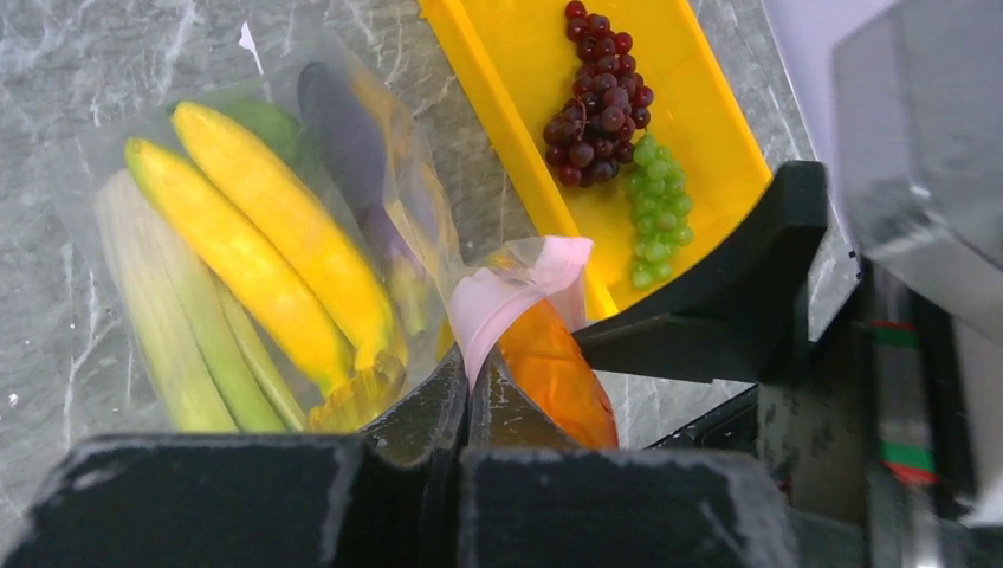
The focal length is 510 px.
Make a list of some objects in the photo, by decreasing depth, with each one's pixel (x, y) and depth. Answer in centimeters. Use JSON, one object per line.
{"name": "yellow tray", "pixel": [515, 63], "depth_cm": 46.8}
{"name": "green grape bunch", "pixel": [659, 198], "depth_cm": 46.6}
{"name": "red grape bunch", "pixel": [588, 141], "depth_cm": 44.0}
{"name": "purple eggplant", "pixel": [350, 144], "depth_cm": 35.8}
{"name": "yellow banana", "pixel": [257, 181], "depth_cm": 27.9}
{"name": "yellow banana", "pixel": [257, 275], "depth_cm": 27.6}

